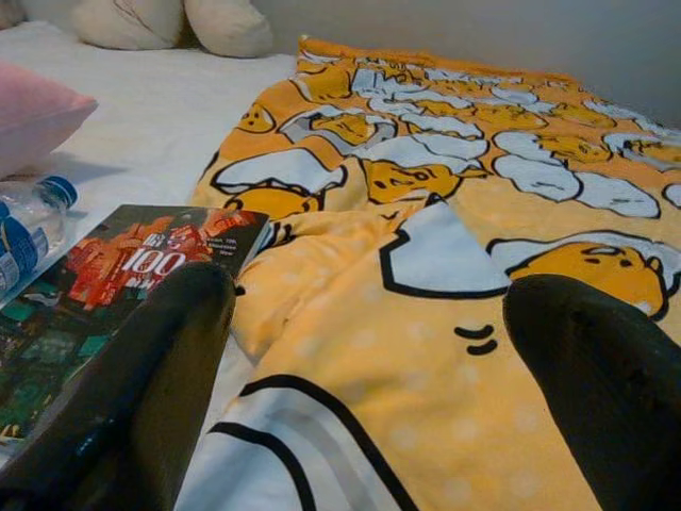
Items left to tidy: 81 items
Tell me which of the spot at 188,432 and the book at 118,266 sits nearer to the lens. the spot at 188,432
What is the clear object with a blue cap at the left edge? It is a plastic bottle.
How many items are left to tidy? There are 81 items left to tidy.
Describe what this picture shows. Two dark gripper fingers reach over a bed with a yellow-orange cartoon-patterned cloth, a book, a plastic bottle and a pink cushion on a white sheet.
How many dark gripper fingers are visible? Two fingers
